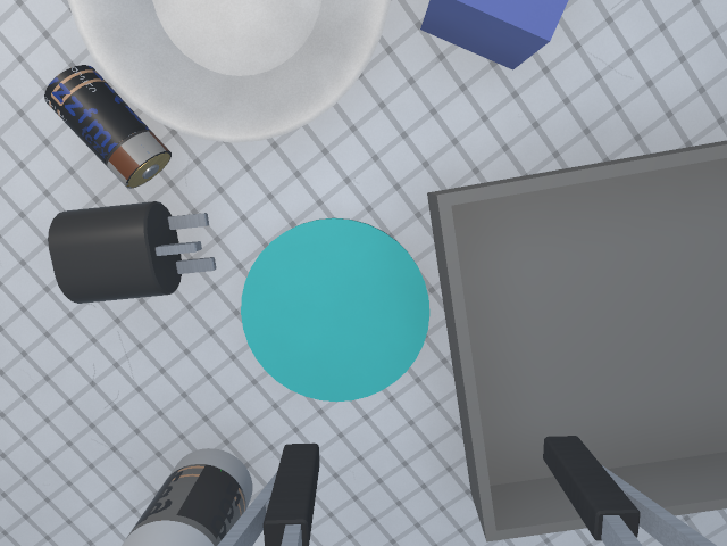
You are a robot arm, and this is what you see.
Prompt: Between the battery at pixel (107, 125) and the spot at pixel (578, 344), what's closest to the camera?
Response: The battery at pixel (107, 125).

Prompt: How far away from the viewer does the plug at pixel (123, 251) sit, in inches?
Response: About 8.3 in.

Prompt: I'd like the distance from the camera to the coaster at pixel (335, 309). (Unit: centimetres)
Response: About 24.5 cm.

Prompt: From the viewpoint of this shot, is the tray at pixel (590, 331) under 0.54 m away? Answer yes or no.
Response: Yes.

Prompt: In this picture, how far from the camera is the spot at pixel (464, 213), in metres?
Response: About 0.235 m.

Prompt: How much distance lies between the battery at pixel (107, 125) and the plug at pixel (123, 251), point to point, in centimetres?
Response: About 5.5 cm.

